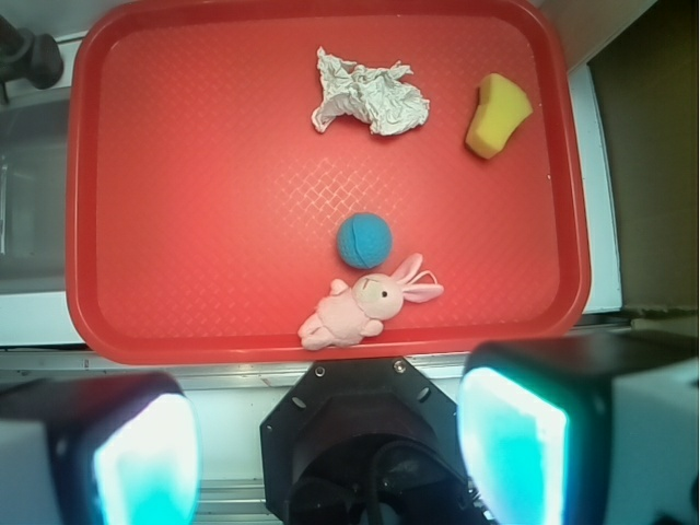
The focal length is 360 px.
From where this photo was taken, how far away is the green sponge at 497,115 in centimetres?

26.7 cm

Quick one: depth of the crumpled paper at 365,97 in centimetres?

26.5 cm

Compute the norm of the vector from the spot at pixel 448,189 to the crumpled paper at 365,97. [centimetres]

9.7 cm

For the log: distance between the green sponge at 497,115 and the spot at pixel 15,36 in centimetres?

39.4 cm

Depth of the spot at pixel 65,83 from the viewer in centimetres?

28.9 cm

